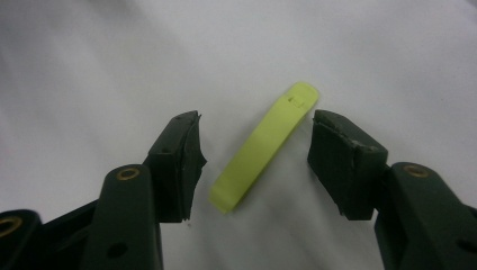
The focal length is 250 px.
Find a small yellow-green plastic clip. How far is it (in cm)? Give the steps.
Location: (284, 117)
Opposite edges: (216, 205), (309, 84)
Size in pixels = √((309 − 216)² + (205 − 84)²) = 153 px
Real size ≈ 6.7 cm
Depth = focal length × real size ÷ size in pixels = 250 × 6.7 ÷ 153 = 10.9 cm
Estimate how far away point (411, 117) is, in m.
0.103
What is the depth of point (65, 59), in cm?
14.6
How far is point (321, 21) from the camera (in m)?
0.118
